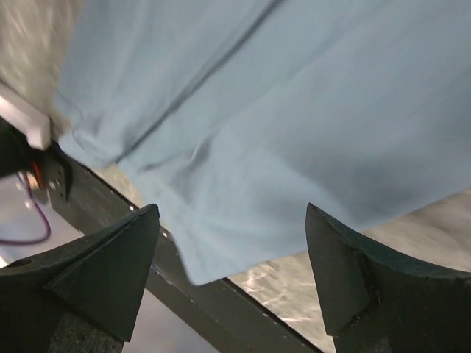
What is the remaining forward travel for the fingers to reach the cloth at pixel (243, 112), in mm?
81 mm
